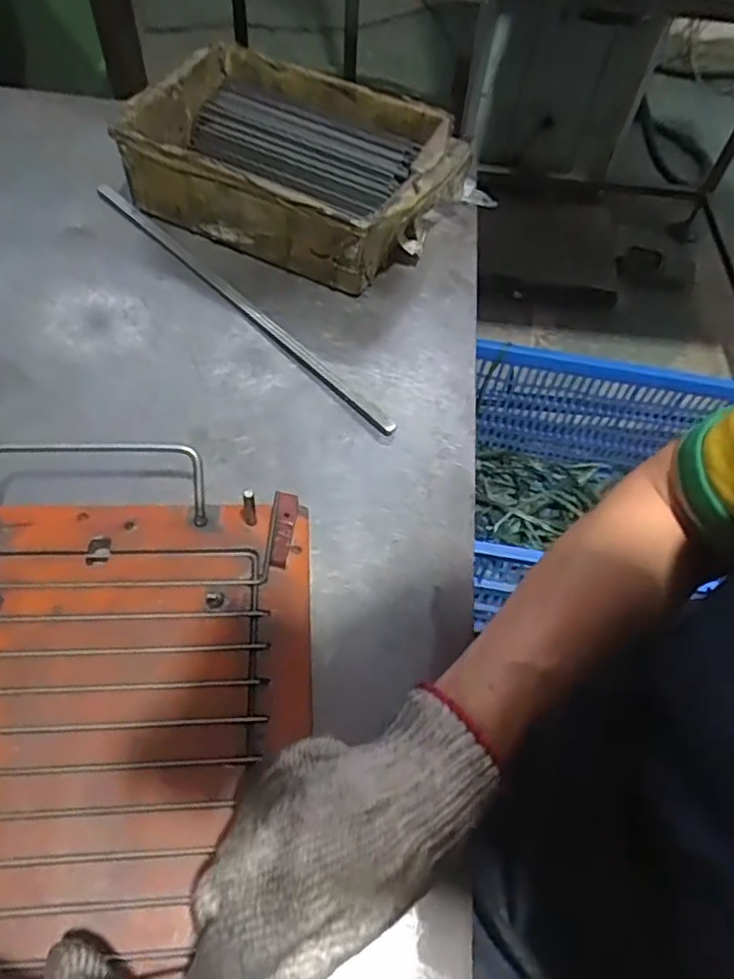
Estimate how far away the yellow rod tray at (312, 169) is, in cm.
56.5
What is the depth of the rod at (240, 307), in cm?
52.9
